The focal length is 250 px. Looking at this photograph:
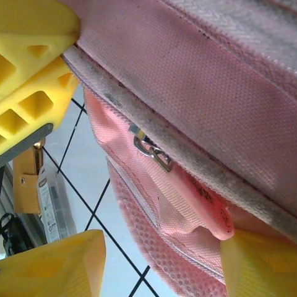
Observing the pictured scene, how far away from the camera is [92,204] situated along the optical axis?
314mm

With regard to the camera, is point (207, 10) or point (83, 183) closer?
point (207, 10)

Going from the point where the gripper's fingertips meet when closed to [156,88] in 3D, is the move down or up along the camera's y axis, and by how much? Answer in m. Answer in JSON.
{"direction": "up", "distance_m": 0.053}

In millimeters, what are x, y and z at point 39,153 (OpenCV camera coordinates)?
(-176, 8, 399)

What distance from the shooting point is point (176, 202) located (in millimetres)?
92

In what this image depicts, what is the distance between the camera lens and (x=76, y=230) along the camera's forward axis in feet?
1.10

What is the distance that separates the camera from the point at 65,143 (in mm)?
361

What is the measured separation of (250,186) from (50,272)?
0.205ft

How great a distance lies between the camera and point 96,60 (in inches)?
3.18

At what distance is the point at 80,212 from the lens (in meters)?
0.33

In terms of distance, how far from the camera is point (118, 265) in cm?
28.0

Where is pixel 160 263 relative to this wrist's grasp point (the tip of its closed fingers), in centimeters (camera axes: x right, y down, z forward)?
(0.0, 1.7, 1.7)

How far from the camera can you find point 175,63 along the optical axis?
7.1 cm

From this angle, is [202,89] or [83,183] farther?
[83,183]

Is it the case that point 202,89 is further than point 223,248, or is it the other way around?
point 223,248

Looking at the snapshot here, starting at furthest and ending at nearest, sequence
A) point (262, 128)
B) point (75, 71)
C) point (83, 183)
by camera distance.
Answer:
point (83, 183) > point (75, 71) > point (262, 128)

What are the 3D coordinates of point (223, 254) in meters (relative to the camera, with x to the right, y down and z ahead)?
(0.028, 0.039, 0.088)

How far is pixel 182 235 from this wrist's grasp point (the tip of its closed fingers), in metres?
0.01

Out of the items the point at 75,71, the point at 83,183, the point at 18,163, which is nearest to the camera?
the point at 75,71

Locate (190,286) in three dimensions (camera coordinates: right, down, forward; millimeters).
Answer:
(19, 60, 105)

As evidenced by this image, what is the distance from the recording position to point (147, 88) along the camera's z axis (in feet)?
0.24

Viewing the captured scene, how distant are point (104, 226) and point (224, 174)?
0.26m

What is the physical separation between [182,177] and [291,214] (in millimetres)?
35

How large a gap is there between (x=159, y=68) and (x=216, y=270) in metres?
0.08

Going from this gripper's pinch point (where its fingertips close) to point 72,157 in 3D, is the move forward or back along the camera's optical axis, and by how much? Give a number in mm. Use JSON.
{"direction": "forward", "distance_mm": 255}

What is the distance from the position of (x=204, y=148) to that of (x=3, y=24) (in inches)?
2.64

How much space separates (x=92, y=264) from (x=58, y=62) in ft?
0.23
